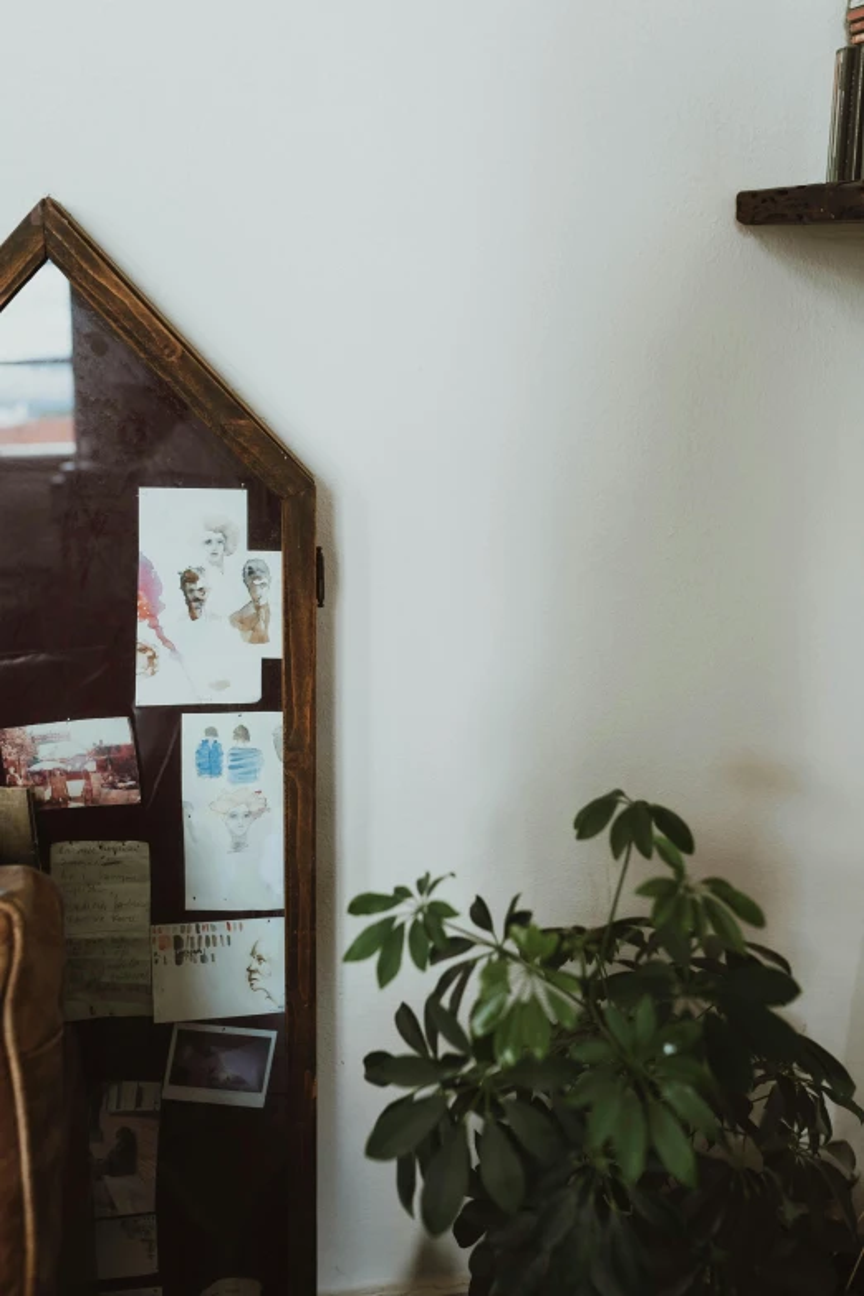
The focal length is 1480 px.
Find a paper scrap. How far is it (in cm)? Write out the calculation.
Position in the image: (234, 810)
Opposite edges: (230, 712), (235, 911)
Size in the image = sqrt((235 - 230)^2 + (911 - 712)^2) = 199 px
Actual size ≈ 19.8 cm
Distance = focal length * actual size / size in the image = 1480 * 19.8 / 199 = 147.3 cm
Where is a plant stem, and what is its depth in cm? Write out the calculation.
Position in the image: (614, 906)
Opposite edges: (603, 967), (631, 844)
Size in the image = sqrt((631 - 603)^2 + (967 - 844)^2) = 126 px
Actual size ≈ 11.3 cm
Distance = focal length * actual size / size in the image = 1480 * 11.3 / 126 = 132.7 cm
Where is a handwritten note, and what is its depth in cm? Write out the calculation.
Position in the image: (105, 926)
Opposite edges: (100, 841), (111, 1015)
Size in the image = sqrt((111 - 100)^2 + (1015 - 841)^2) = 174 px
Actual size ≈ 17.3 cm
Distance = focal length * actual size / size in the image = 1480 * 17.3 / 174 = 147.1 cm
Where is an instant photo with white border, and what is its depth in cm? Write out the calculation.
Position in the image: (219, 1065)
Opposite edges: (166, 1066), (272, 1065)
Size in the image = sqrt((272 - 166)^2 + (1066 - 1065)^2) = 106 px
Actual size ≈ 10.8 cm
Distance = focal length * actual size / size in the image = 1480 * 10.8 / 106 = 150.8 cm
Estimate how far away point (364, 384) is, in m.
1.47
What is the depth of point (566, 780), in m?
1.57
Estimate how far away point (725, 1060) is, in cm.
124.7
